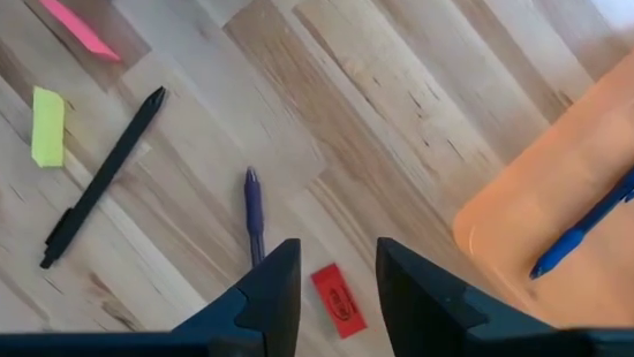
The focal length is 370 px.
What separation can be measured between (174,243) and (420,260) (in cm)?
20.7

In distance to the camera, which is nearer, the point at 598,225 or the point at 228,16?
the point at 228,16

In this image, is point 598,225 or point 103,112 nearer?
point 103,112

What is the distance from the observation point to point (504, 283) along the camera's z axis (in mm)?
272

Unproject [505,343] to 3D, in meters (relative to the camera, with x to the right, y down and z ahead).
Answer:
(0.026, 0.022, 0.050)

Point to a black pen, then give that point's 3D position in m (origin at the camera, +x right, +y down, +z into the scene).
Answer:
(106, 177), at (-0.141, 0.000, 0.246)

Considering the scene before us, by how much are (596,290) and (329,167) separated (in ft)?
0.717

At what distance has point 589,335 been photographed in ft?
0.122

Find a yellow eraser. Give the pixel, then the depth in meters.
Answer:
(48, 124), 0.235 meters

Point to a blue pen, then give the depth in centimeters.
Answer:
(593, 220), 26.7 centimeters

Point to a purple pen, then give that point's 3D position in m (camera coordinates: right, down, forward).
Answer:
(256, 217), at (-0.041, 0.026, 0.251)

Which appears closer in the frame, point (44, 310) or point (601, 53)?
point (44, 310)

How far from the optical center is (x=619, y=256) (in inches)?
10.91

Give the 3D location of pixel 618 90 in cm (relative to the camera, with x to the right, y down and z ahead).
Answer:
(21.6, -6.3, 27.3)

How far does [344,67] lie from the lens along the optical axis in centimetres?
26.0

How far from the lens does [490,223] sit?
0.885ft

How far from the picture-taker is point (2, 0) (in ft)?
0.794

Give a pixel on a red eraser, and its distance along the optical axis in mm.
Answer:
(338, 301), 257 mm

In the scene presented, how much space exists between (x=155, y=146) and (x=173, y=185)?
0.096 ft

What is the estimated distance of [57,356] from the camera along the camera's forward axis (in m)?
0.033

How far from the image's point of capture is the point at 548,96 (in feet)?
0.889

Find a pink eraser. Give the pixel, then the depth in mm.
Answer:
(80, 29), 229 mm

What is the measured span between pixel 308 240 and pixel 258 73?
0.120m
